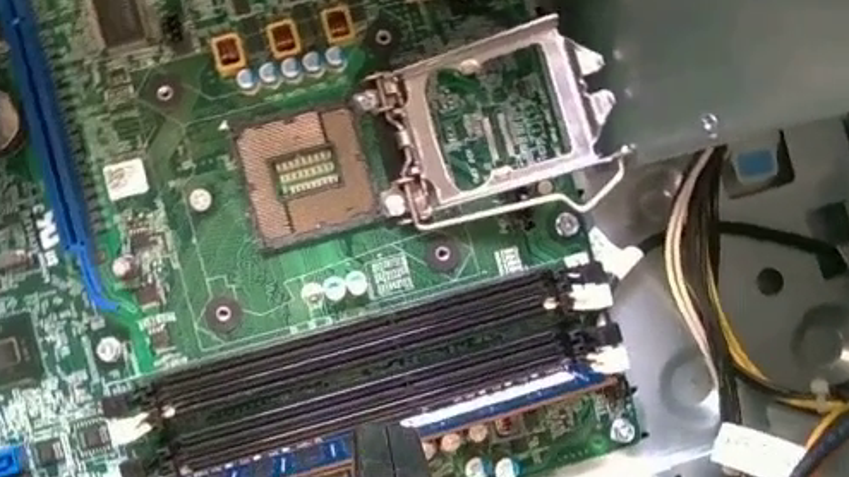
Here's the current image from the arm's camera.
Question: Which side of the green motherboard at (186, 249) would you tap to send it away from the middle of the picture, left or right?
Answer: right

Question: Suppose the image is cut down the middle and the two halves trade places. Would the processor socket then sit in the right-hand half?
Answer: yes

